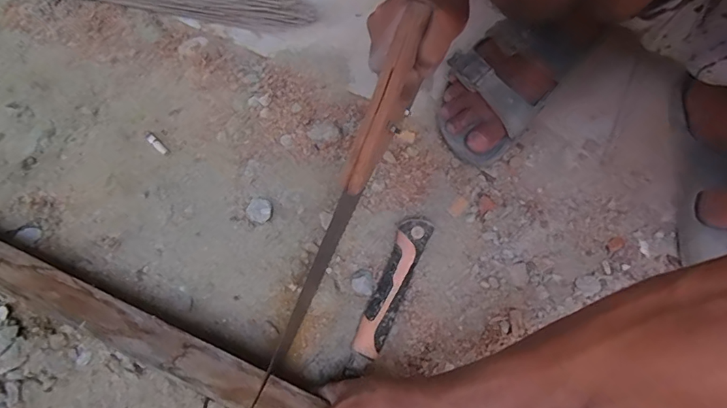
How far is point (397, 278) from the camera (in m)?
0.46
